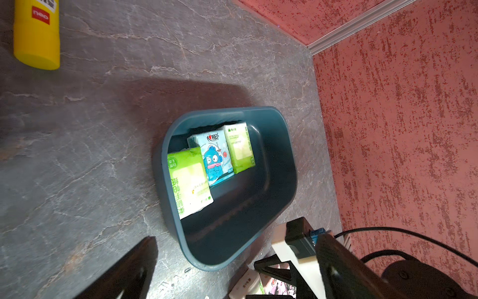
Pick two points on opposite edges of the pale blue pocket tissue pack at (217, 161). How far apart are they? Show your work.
Physical size ~ 7.0 cm
Edge pixels: (203, 133), (226, 179)
Apparent size = sqrt((226 - 203)**2 + (179 - 133)**2) = 51 px
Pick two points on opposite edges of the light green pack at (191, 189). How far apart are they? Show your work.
Physical size ~ 7.2 cm
Edge pixels: (182, 151), (196, 211)
Apparent size = sqrt((196 - 182)**2 + (211 - 151)**2) = 62 px
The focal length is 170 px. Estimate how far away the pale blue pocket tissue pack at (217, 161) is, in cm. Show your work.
Distance from the camera = focal length * physical size / apparent size = 170 * 7.0 / 51 = 23.3 cm
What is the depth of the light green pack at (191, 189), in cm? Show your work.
Distance from the camera = focal length * physical size / apparent size = 170 * 7.2 / 62 = 19.7 cm
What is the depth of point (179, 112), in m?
0.241
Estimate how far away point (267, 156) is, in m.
0.359
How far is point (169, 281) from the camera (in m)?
0.205
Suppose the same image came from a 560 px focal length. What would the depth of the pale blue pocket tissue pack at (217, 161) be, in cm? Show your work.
Distance from the camera = focal length * physical size / apparent size = 560 * 7.0 / 51 = 76.9 cm
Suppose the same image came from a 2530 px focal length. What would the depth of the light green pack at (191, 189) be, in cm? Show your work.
Distance from the camera = focal length * physical size / apparent size = 2530 * 7.2 / 62 = 293.8 cm
